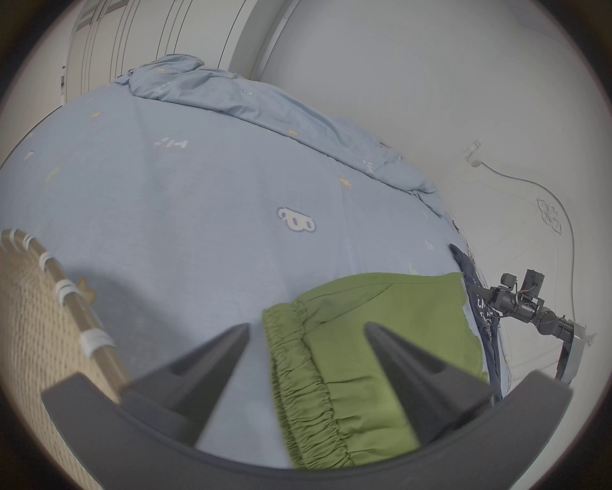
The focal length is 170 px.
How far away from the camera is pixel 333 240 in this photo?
215 millimetres

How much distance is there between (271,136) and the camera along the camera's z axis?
1.039ft

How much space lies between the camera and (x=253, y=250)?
6.00 inches

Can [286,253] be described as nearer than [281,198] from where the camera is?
Yes

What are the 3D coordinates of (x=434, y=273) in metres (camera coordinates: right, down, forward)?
(0.299, 0.068, 0.322)

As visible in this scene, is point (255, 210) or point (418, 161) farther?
point (418, 161)

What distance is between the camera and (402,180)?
535 millimetres

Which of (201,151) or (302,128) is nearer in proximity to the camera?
(201,151)

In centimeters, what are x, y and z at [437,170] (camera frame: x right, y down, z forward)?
(106.0, -60.1, 104.4)

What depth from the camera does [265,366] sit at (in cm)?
9.8

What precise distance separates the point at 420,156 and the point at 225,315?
1.862 m

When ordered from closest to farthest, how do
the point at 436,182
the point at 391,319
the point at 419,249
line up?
1. the point at 391,319
2. the point at 419,249
3. the point at 436,182

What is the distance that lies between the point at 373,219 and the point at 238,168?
25.2 centimetres

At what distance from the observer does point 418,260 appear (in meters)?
0.311

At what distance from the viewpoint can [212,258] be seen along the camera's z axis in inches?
5.08

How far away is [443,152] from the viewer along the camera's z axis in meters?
1.003

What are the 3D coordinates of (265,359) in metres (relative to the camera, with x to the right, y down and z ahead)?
(-0.028, 0.080, 0.099)

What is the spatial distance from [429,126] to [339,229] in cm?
176.0

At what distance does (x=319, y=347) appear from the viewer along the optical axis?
10.7 cm

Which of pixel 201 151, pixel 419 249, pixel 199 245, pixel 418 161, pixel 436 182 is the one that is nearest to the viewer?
pixel 199 245

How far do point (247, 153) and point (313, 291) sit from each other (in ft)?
0.786

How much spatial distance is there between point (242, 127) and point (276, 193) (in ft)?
0.707

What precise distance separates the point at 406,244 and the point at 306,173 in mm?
250
